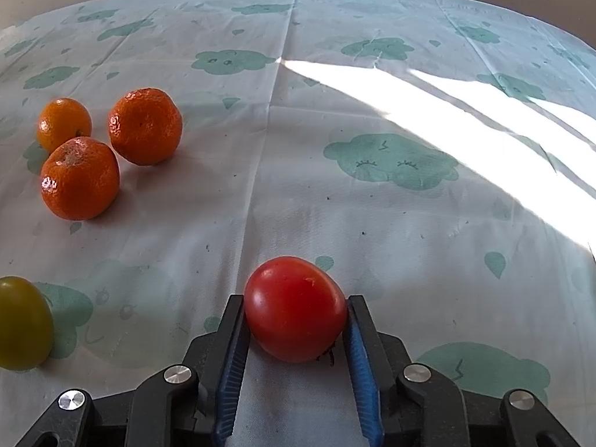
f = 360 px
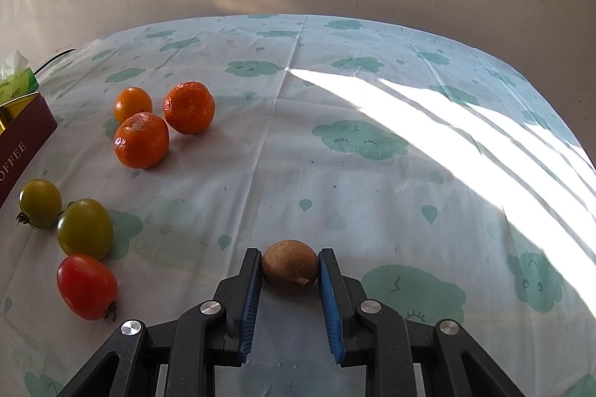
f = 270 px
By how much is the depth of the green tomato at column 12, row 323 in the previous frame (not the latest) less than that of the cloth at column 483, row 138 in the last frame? 10.2 cm
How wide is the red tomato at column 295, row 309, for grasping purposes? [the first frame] 3.3 cm
